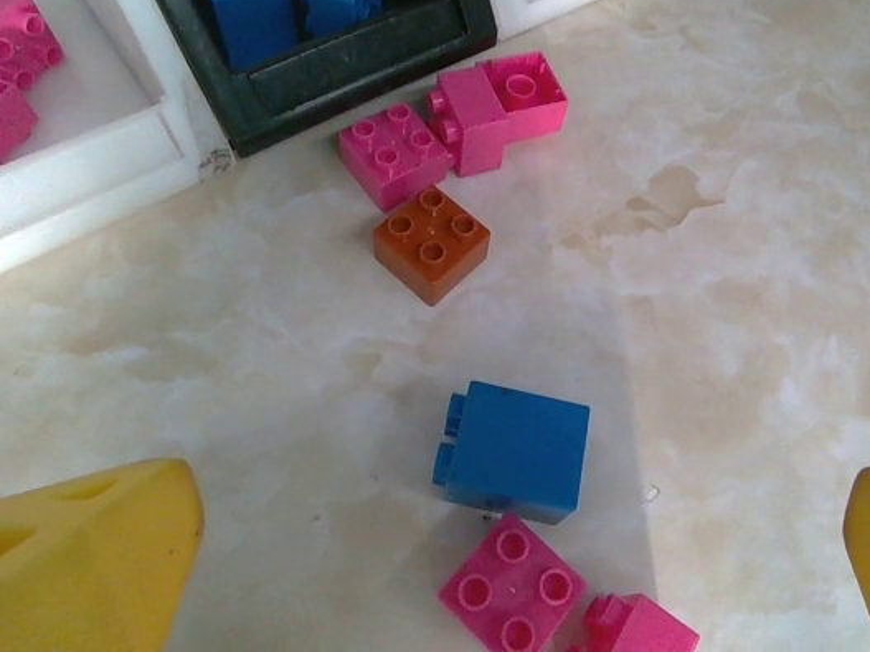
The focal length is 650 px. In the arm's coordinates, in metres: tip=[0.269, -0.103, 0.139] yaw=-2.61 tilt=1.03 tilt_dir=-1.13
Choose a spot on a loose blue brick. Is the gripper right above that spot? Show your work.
Loose blue brick: at (515, 451)
Going straight down, the gripper lands at: (465, 581)
Gap right in the image ≈ 0.013 m
Gap up in the image ≈ 0.033 m
Image right, in the arm's axes = (cos(yaw), sin(yaw)) = (cos(-2.61), sin(-2.61)) = (-0.862, -0.507)
Image up, in the arm's axes = (-sin(yaw), cos(yaw)) = (0.507, -0.862)
Move = gap right × image right + gap up × image up = 0.013 × (-0.862, -0.507) + 0.033 × (0.507, -0.862) = (0.006, -0.035) m
Target = tip + move = (0.269, -0.103) + (0.006, -0.035) = (0.275, -0.138) m
Distance to move = √(0.006² + (-0.035)²) = 0.036 m
Lined up (within 0.02 m)? 0.036 ≥ 0.02, so no
